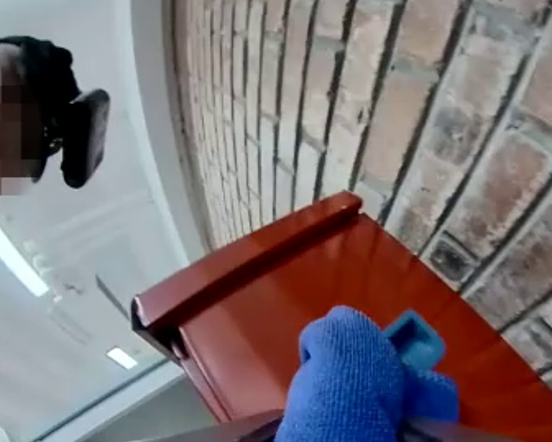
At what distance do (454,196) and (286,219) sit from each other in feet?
0.475

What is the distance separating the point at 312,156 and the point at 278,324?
256mm

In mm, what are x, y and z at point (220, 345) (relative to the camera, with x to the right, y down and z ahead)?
(-33, 66, 126)

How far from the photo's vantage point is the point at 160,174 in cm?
98.1

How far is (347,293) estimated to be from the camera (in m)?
0.154

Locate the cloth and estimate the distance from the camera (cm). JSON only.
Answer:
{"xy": [337, 431], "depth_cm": 5.0}

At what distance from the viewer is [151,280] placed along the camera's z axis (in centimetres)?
298.1

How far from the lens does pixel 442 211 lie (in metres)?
0.195

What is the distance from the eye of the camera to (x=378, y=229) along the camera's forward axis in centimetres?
20.1

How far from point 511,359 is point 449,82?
24.3 centimetres

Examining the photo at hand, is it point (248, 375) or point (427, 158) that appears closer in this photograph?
point (248, 375)

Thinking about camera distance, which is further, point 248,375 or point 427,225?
point 427,225

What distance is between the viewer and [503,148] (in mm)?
137

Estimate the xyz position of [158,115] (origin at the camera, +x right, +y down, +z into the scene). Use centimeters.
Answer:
(-40.8, -36.9, 86.3)

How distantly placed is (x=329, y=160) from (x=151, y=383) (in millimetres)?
577

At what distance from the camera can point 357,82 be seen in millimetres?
240

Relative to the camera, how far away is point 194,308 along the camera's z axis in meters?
0.142

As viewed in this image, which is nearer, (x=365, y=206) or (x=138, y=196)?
(x=365, y=206)
